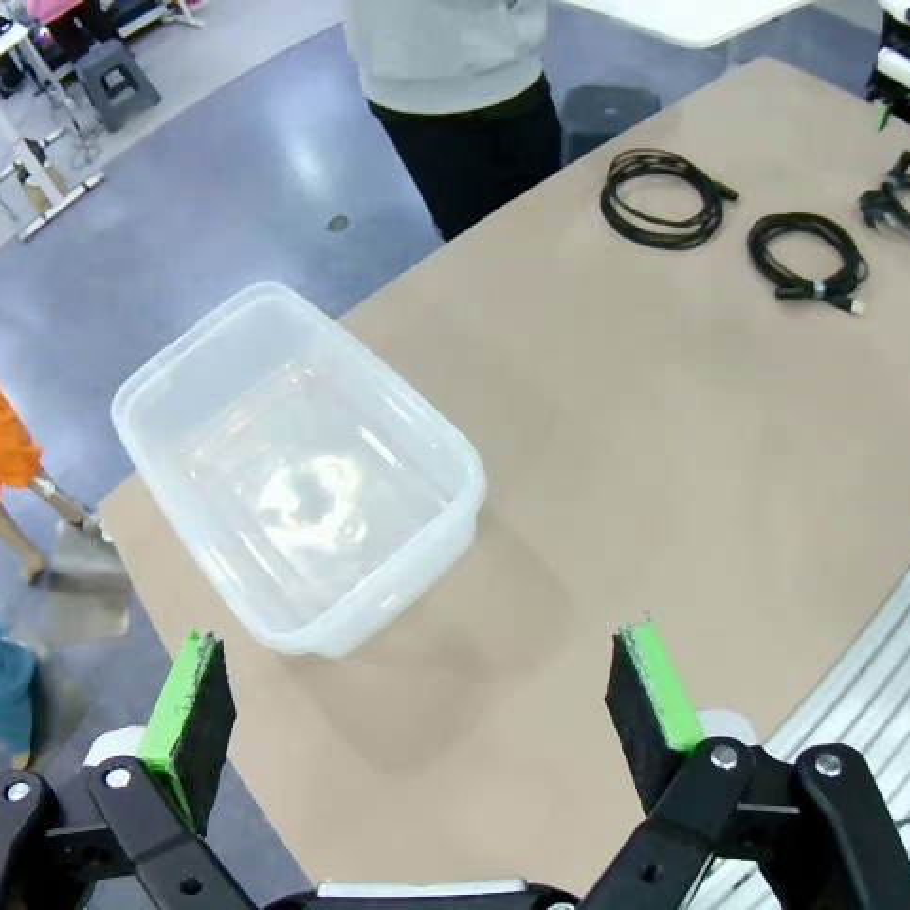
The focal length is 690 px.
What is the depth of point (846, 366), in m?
0.59
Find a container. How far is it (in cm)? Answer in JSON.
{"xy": [454, 446], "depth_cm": 50.5}
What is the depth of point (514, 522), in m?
0.59
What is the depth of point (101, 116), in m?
3.15
